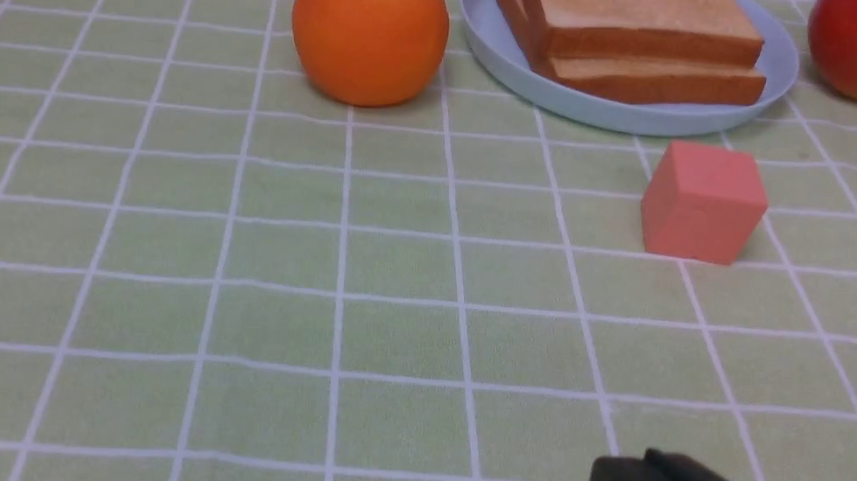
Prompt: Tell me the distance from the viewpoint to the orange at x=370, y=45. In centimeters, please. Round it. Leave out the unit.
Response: 36

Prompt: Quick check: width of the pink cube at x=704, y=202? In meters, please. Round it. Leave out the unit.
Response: 0.05

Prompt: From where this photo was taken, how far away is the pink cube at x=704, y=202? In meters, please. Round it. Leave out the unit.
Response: 0.32

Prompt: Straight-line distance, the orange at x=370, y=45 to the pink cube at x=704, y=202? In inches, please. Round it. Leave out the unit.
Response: 6

